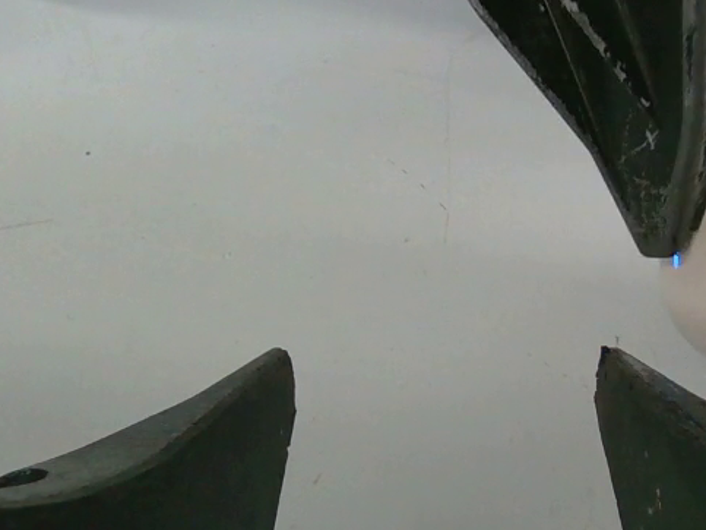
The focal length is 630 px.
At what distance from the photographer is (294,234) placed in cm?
41.0

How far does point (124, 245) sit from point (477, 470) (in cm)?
25.8

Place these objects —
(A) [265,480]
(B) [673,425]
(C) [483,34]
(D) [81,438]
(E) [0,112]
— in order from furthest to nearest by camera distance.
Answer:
(C) [483,34] → (E) [0,112] → (D) [81,438] → (A) [265,480] → (B) [673,425]

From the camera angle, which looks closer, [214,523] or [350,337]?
[214,523]

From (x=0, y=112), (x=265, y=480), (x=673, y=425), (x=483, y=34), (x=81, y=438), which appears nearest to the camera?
(x=673, y=425)

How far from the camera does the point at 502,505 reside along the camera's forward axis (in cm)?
39.4

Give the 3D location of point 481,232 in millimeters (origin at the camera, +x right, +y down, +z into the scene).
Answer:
(89, -23, 426)

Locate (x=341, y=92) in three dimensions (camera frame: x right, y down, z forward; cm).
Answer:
(-0.6, -11.5, 43.2)

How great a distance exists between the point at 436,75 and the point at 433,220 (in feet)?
0.344

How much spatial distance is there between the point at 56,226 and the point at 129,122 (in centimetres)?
7.6

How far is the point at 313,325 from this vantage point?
401 mm

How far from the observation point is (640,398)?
10.8 cm

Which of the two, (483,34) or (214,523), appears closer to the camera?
(214,523)

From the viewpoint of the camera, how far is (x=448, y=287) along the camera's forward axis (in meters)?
0.416

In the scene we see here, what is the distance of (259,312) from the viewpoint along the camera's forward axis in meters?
0.399

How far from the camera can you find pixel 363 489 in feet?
1.267

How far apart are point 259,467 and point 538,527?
1.092 ft

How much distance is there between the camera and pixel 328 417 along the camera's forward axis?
1.286 feet

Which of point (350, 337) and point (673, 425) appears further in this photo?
point (350, 337)

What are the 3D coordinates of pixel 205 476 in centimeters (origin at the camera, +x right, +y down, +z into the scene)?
(-2.2, 3.2, 9.7)

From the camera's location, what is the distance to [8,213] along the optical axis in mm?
392

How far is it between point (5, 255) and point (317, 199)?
0.180 metres

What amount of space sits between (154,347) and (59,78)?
172mm
